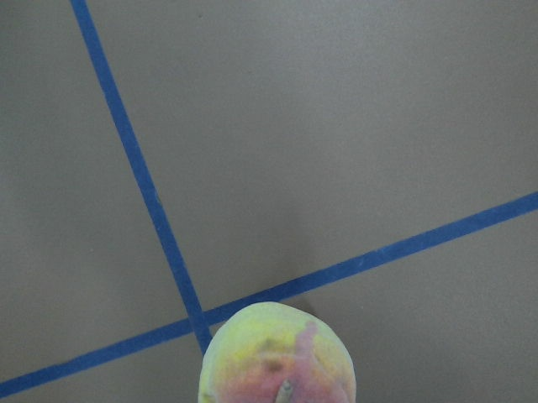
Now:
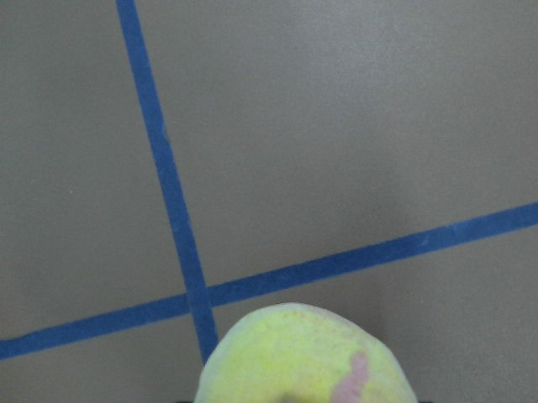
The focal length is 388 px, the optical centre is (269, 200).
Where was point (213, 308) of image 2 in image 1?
[209, 327]
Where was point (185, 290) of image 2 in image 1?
[187, 316]
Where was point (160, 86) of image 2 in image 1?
[149, 160]
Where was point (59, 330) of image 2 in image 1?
[97, 353]
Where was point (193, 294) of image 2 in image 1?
[194, 317]
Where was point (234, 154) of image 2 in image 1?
[212, 209]
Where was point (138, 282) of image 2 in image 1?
[151, 313]
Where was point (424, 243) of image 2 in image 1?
[360, 265]
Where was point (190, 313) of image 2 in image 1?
[193, 332]
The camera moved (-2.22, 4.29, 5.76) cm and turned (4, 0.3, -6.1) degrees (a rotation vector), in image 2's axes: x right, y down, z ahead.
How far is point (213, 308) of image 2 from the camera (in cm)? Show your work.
Match in image 1: (209, 327)
Lens distortion: small
With the camera's turn undone = (209, 327) rotated by (-4, -0.3, 6.1) degrees = (190, 350)
Parallax in y = 350 - 308 = 42 px
Pixels from centre = 350 - 200 = 150 px
Depth = (focal length * move down - pixels from centre * move ahead) / parallax = (388 * 4.29 - 150 * 5.76) / 42 = (1664.52 - 864) / 42 = 800.52 / 42 = 19.1 cm
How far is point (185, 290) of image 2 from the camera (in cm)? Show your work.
Match in image 1: (187, 316)
Lens distortion: small
With the camera's turn undone = (187, 316) rotated by (-4, -0.3, 6.1) degrees = (169, 336)
Parallax in y = 336 - 290 = 46 px
Pixels from centre = 336 - 200 = 136 px
Depth = (focal length * move down - pixels from centre * move ahead) / parallax = (388 * 4.29 - 136 * 5.76) / 46 = (1664.52 - 783.36) / 46 = 881.16 / 46 = 19.2 cm
